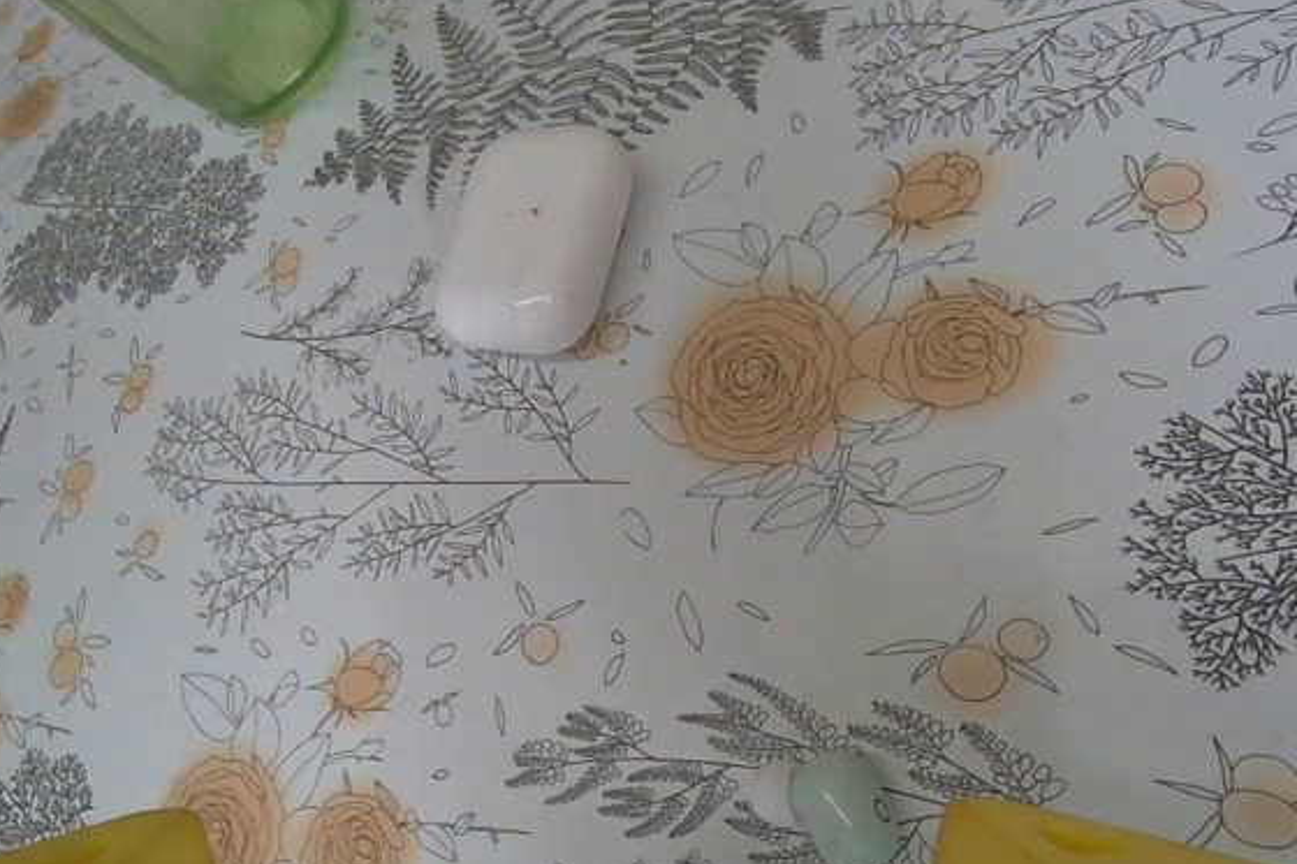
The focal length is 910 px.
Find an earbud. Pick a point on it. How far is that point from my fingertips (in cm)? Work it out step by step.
Where the fingertips would meet: at (574, 851), depth ~ 9.3 cm
Earbud: at (839, 804), depth ~ 16.4 cm
Forward = object depth - fingertip depth = 16.4 - 9.3 = 7.1 cm
Right of the fingertips ~ 4.9 cm
Down from the fingertips ~ 1.9 cm
Total distance = sqrt(forward**2 + right**2 + down**2) = sqrt(7.1**2 + 4.9**2 + 1.9**2) = 8.8 cm
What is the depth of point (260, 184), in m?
0.293
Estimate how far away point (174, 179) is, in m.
0.312
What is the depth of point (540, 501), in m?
0.217
